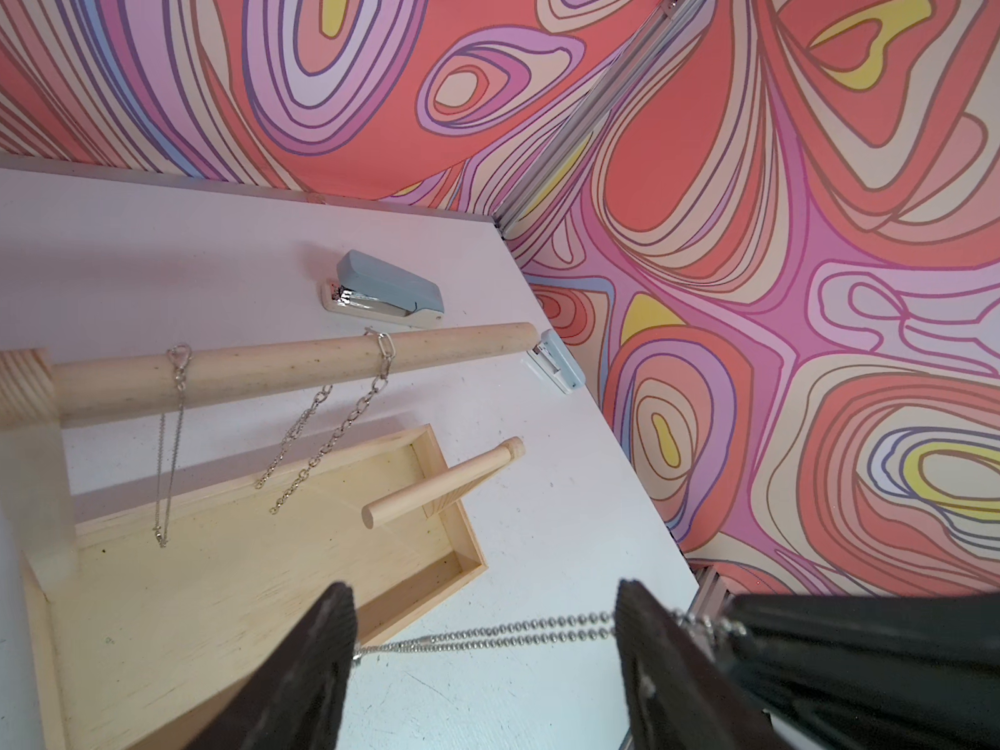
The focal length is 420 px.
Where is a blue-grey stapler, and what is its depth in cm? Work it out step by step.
Pixel: (378, 290)
Edge pixels: (337, 279), (442, 300)
Span in pixels = √((442 - 337)² + (300 - 279)²) = 107 px
True span ≈ 13.4 cm
Depth = focal length × true span / span in pixels = 420 × 13.4 / 107 = 52.6 cm
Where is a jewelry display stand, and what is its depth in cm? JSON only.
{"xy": [157, 626], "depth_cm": 27.8}
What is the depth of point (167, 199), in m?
0.431
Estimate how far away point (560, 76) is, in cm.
65.8
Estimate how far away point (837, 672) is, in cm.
7.1
